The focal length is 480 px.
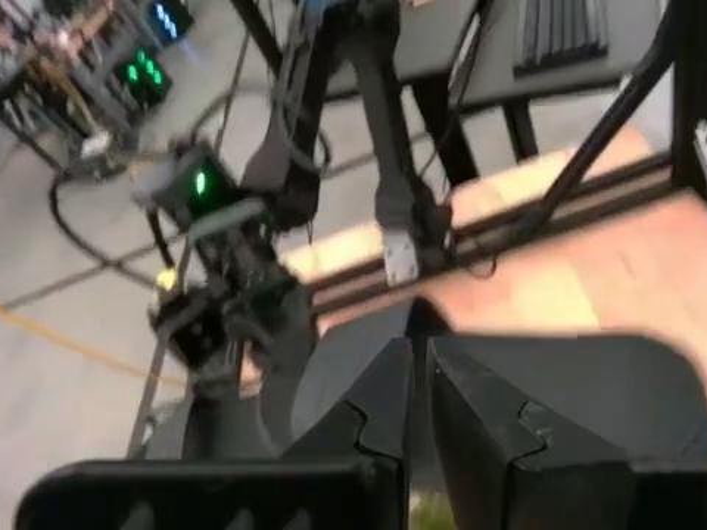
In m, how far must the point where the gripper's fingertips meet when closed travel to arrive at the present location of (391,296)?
0.651

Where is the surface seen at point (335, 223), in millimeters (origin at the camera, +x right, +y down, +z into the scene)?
(-87, -205, 2346)

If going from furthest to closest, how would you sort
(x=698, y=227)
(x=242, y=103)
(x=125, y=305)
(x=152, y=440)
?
1. (x=242, y=103)
2. (x=125, y=305)
3. (x=698, y=227)
4. (x=152, y=440)

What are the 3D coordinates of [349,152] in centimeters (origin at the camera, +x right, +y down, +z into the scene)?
(-1.8, -63.5, 270.0)

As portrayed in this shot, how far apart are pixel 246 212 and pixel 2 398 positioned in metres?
3.023

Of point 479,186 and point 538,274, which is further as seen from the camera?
point 479,186

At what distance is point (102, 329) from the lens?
2640 millimetres

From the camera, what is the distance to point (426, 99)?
90.3cm

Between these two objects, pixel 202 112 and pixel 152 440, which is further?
pixel 202 112

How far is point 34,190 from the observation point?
4.589 meters

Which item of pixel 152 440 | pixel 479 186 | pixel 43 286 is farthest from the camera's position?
pixel 43 286

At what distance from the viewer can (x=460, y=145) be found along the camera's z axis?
1.009 m

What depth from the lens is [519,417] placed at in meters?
0.066

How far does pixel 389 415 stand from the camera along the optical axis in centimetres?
6.8

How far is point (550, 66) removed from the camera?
32.06 inches

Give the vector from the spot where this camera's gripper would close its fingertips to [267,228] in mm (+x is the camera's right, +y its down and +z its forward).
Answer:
(-76, -46, 240)

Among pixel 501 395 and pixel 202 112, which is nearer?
pixel 501 395

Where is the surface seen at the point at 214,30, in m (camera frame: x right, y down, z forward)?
(-1.480, -2.506, 5.132)

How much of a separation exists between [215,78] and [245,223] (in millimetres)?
4435

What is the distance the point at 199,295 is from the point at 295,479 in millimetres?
348

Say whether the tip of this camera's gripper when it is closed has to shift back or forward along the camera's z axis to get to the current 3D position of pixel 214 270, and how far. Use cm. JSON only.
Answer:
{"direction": "forward", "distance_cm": 23.9}

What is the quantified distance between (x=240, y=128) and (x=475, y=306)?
320.4cm

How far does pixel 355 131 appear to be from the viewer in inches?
110.66

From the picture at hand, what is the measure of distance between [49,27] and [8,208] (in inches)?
69.75

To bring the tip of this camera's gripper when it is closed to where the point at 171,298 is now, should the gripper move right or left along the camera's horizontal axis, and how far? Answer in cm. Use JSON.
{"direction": "left", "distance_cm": 15.1}

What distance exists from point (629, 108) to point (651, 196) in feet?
0.516

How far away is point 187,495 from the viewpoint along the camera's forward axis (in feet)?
0.116
